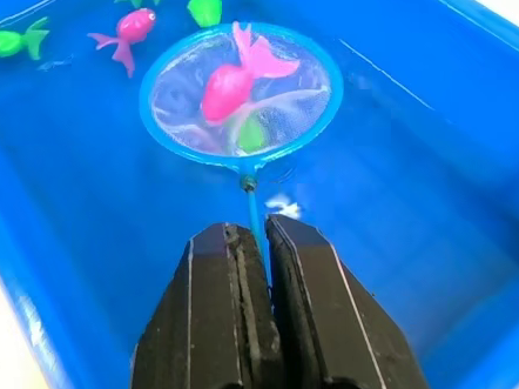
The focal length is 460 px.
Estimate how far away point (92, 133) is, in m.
0.232
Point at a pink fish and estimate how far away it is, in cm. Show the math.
Location: (230, 84)
Edges: (210, 123), (268, 42)
Size in pixels = √((268 - 210)² + (123 - 42)²) = 100 px
True size ≈ 3.8 cm
Depth = focal length · true size / size in pixels = 460 · 3.8 / 100 = 17.5 cm
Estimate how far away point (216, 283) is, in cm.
6.8
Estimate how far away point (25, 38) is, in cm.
26.7
